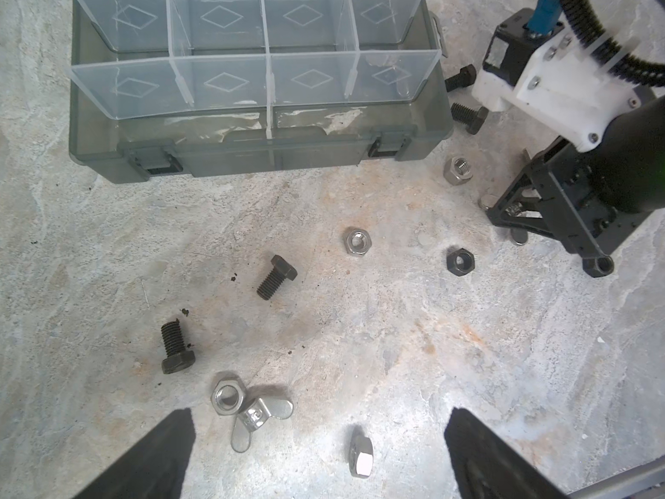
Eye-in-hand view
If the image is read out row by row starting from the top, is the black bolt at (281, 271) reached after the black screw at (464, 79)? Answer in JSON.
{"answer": "yes"}
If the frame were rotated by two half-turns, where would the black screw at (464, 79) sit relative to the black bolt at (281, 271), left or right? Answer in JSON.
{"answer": "right"}
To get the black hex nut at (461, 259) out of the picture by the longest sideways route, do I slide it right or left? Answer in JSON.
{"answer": "left"}
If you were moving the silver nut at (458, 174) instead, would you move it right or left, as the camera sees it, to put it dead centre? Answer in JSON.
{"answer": "left"}
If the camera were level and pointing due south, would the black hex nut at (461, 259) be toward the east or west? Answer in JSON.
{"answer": "west"}
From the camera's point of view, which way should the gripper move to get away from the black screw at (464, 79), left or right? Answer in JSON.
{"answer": "left"}
